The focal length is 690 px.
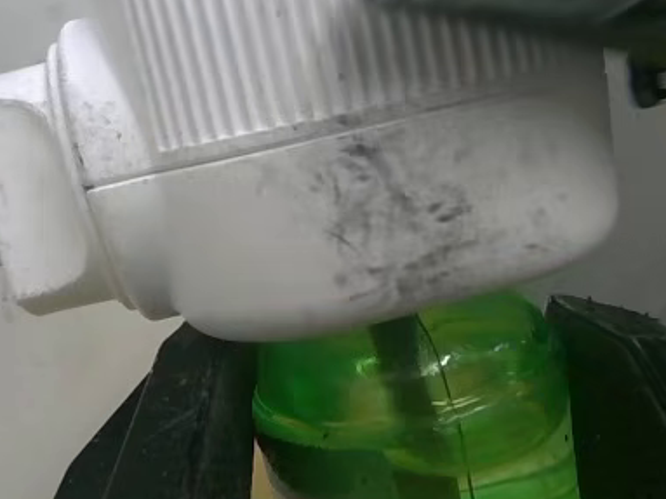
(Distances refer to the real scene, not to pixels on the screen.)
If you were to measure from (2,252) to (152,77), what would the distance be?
1.04 inches

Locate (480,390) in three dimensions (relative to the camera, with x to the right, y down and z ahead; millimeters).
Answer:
(17, 17, 82)

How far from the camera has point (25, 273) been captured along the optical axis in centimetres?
7.4

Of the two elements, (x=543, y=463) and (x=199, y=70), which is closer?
(x=199, y=70)

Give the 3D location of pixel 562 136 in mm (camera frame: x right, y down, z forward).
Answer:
(22, -11, 66)

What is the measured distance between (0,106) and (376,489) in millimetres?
60

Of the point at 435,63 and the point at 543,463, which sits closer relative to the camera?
the point at 435,63

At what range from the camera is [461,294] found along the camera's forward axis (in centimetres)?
6.8

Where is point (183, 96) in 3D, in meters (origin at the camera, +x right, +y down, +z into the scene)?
(-0.014, -0.014, 0.065)

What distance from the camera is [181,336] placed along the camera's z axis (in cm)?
8.2

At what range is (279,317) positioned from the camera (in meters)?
0.068

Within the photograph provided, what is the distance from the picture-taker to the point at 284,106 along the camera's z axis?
0.207ft

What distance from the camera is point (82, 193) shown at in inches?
2.71

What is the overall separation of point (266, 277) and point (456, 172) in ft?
0.066

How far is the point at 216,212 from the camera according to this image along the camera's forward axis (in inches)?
2.59

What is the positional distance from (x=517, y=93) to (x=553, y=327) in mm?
40

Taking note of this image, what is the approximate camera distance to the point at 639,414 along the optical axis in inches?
2.77

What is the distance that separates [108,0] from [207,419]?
0.135 feet

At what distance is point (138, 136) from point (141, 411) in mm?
27

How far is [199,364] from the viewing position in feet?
0.252
